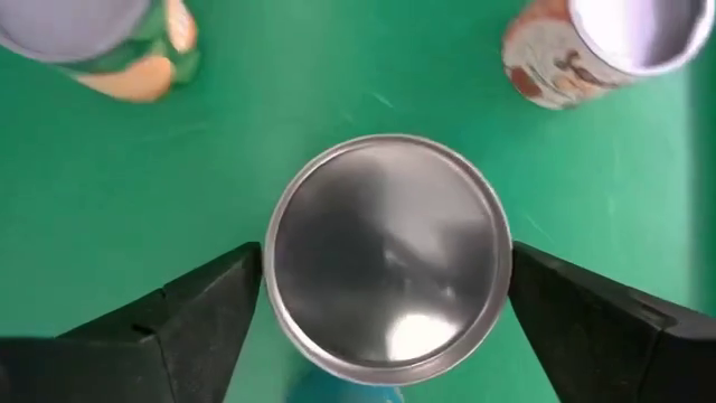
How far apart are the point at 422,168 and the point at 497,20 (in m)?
0.14

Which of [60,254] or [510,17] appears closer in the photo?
[60,254]

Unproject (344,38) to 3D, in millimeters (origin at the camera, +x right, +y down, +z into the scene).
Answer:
(-7, -86, 192)

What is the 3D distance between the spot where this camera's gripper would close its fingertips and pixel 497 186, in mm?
114

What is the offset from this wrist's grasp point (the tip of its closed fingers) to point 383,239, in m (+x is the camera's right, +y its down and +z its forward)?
(-0.003, -0.008, -0.003)

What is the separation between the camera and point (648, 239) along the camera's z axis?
0.673 ft

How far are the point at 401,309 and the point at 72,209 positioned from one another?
0.569 feet

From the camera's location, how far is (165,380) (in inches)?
2.36

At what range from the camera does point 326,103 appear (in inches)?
7.50

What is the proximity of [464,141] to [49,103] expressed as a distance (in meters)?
0.21

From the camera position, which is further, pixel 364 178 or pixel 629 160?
pixel 629 160

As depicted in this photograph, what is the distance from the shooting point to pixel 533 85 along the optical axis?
189 millimetres

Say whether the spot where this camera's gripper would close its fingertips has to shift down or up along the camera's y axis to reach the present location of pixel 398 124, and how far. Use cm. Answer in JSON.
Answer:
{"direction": "up", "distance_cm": 5.9}

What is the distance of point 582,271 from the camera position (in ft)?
0.28

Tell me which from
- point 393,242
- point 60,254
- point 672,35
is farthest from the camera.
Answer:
point 60,254

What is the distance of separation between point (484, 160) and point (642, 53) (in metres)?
0.08

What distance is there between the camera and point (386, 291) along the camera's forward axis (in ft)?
0.34

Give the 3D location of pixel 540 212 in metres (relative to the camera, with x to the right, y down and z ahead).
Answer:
(0.102, 0.005, 0.201)

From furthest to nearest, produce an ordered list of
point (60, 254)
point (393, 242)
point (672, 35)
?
point (60, 254), point (672, 35), point (393, 242)

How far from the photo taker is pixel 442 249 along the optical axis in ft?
0.35

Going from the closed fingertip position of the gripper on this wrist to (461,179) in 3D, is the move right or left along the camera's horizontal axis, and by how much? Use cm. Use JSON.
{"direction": "right", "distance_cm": 2.0}

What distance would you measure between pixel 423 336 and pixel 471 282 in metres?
0.02

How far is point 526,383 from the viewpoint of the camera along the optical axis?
7.83 inches

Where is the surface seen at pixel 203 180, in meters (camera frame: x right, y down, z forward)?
(-0.078, -0.011, 0.186)

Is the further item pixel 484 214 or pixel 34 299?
pixel 34 299

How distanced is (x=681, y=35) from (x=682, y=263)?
128mm

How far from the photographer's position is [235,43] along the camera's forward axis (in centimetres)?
18.7
